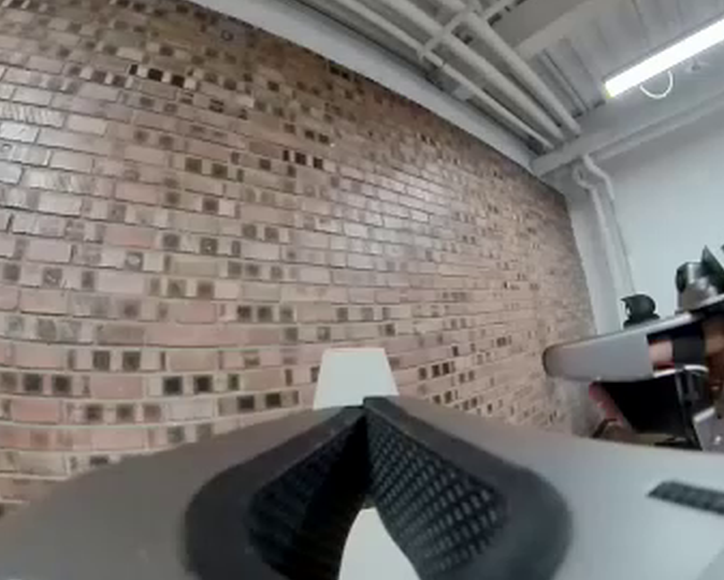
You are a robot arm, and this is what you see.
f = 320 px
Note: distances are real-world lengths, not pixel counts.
Operator: For the log: distance between point 207,316 and point 56,325?
Robot: ~0.355 metres.
Operator: Quick one: depth of point 207,316?
Robot: ~0.771 metres.
Operator: Is point 559,226 or point 312,295 the nearer one?
Robot: Point 312,295.
Operator: Determine whether point 555,136 is positioned farther from the camera than point 359,228. True or false?
Robot: True.
Operator: Say which is nearer to the lens: point 112,250 or point 56,325.
Robot: Point 56,325.
